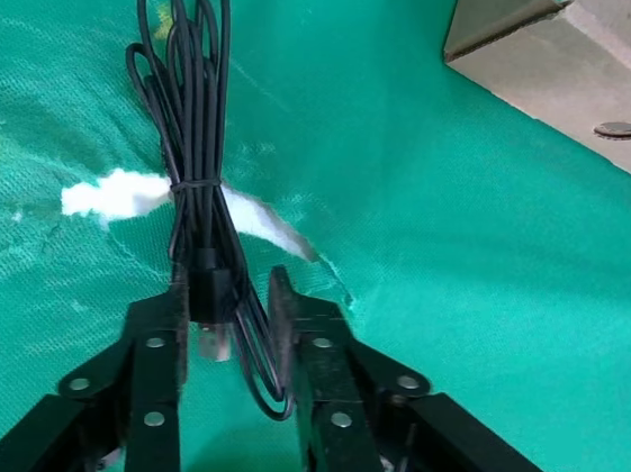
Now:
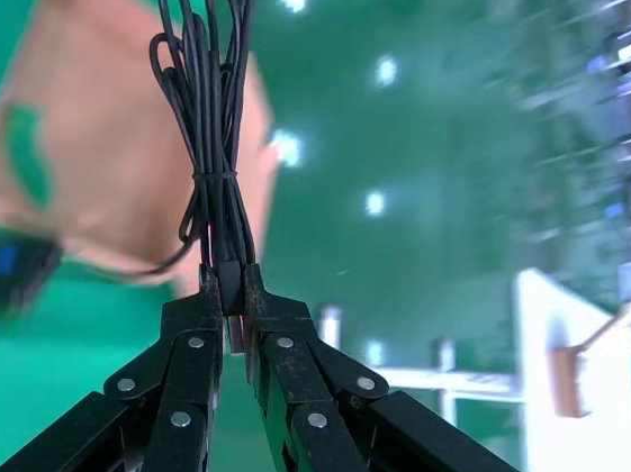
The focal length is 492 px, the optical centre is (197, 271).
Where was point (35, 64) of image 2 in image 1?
out of view
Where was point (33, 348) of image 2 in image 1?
[572, 276]
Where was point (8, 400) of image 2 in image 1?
[542, 364]
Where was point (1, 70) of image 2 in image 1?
out of view
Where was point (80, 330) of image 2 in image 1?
out of view
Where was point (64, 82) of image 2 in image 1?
out of view
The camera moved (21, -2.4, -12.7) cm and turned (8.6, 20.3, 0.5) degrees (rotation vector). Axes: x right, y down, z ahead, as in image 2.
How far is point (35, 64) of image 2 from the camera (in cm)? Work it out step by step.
Same point in image 1: out of view, so can't triangulate
Depth: about 41.1 cm
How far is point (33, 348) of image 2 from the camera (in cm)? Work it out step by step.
Same point in image 1: (572, 276)
Lens distortion: small
Corrected for the turn = (572, 276) rotated by (-8.6, -20.3, -0.5) degrees = (350, 342)
Parallax in x = 350 - 33 = 317 px
Pixels from centre = 350 - 197 = 153 px
Depth = (focal length * move right - pixels from centre * move ahead) / parallax = (492 * 21 - 153 * (-12.7)) / 317 = (10332 - (-1943.1)) / 317 = 12275.1 / 317 = 38.7 cm
